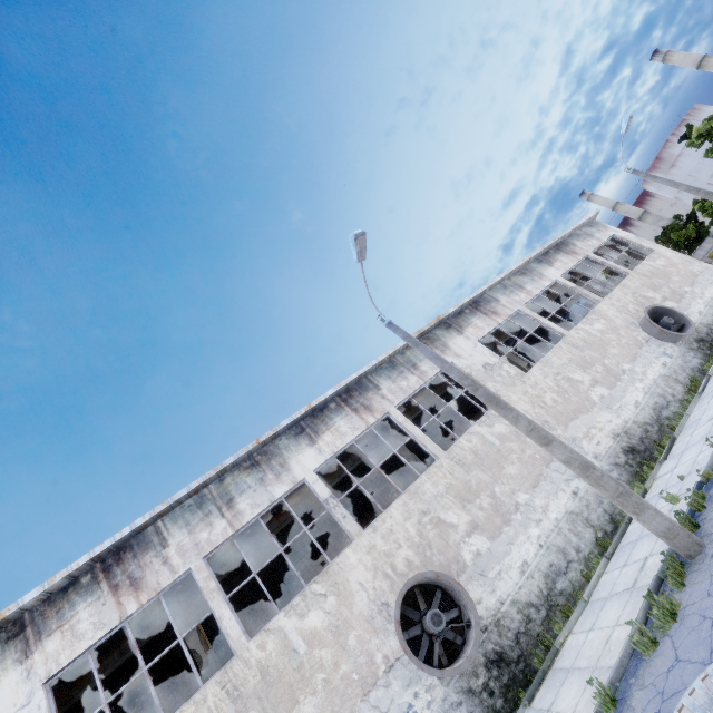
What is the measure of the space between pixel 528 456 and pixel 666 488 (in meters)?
3.84

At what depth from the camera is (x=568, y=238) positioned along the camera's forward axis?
23781 millimetres

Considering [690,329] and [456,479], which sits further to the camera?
[690,329]

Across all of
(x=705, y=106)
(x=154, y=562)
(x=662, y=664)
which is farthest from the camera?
(x=705, y=106)

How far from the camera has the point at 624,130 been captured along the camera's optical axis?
19.8 m

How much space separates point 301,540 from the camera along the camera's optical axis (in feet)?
76.7

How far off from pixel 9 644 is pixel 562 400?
62.8 ft

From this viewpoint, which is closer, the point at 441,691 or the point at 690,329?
the point at 441,691

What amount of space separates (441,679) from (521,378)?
11002mm

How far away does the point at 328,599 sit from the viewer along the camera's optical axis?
392 inches

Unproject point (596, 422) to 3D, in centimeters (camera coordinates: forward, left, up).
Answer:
(1420, -956, -264)

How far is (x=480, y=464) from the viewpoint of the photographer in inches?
506

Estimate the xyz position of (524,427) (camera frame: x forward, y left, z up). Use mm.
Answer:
(8742, -4112, -1735)

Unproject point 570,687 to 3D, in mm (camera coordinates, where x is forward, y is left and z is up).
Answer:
(7336, -4413, -6820)

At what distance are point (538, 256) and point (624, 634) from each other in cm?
2002

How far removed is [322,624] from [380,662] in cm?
171

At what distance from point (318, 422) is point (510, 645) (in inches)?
342

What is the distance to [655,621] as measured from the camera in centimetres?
618

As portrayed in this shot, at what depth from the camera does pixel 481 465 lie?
1281cm

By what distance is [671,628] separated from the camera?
6.08 m

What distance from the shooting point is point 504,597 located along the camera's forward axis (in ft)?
33.3

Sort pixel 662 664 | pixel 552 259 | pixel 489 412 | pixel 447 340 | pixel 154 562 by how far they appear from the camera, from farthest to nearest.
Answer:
pixel 552 259
pixel 447 340
pixel 489 412
pixel 154 562
pixel 662 664

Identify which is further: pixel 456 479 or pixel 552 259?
pixel 552 259
